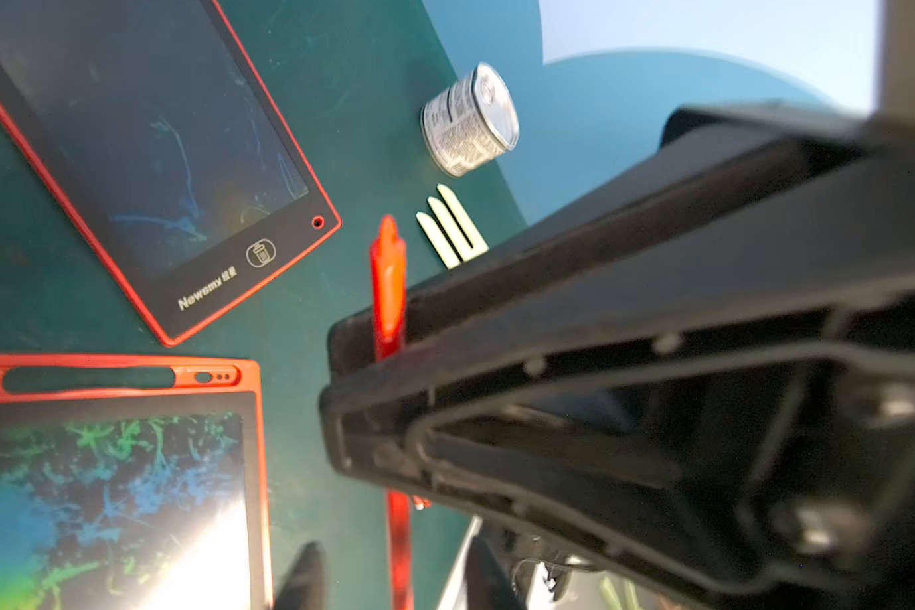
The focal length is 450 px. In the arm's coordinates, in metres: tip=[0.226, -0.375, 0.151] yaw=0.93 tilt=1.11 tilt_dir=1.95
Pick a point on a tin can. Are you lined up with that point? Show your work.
Tin can: at (467, 115)
Where the gripper would land, going straight down: (151, 522)
Gap right in the picture ~ 0.176 m
Gap up in the picture ~ 0.283 m
Picture right, in the arm's axes = (cos(yaw), sin(yaw)) = (cos(0.93), sin(0.93)) = (0.598, 0.802)
Picture up, in the arm's axes = (-sin(yaw), cos(yaw)) = (-0.802, 0.598)
Move = gap right * picture right + gap up * picture up = 0.176 * (0.598, 0.802) + 0.283 * (-0.802, 0.598) = (-0.122, 0.310) m
New position = tip + move = (0.226, -0.375) + (-0.122, 0.310) = (0.104, -0.065) m
Distance to move = sqrt((-0.122)**2 + 0.310**2) = 0.333 m
Lined up (within 0.02 m)? 0.333 >= 0.02, so no
